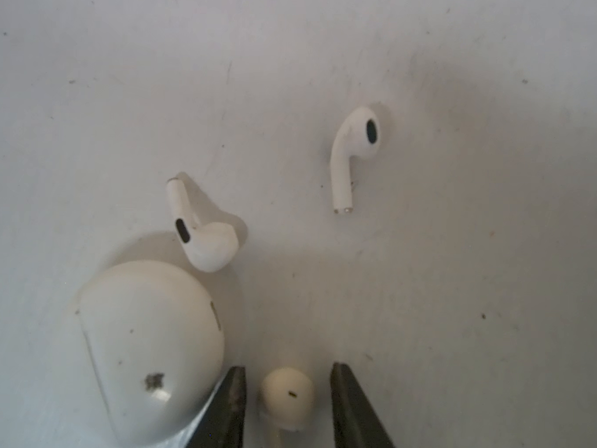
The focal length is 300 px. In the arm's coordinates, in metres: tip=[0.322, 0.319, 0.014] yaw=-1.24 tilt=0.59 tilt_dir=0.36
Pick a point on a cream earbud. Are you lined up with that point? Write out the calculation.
Cream earbud: at (287, 398)
Where the gripper would land: (285, 377)
Offset right in the picture ≈ 0.000 m
Offset up in the picture ≈ -0.006 m
Picture right, in the arm's axes = (cos(yaw), sin(yaw)) = (cos(-1.24), sin(-1.24)) = (0.325, -0.946)
Picture up, in the arm's axes = (-sin(yaw), cos(yaw)) = (0.946, 0.325)
Move = offset right × picture right + offset up × picture up = 0.000 × (0.325, -0.946) + (-0.006) × (0.946, 0.325) = (-0.006, -0.002) m
New position = tip + move = (0.322, 0.319) + (-0.006, -0.002) = (0.316, 0.317) m
Length of the move = √((-0.006)² + (-0.002)²) = 0.006 m
Lined up (within 0.02 m)? 0.006 < 0.02, so yes
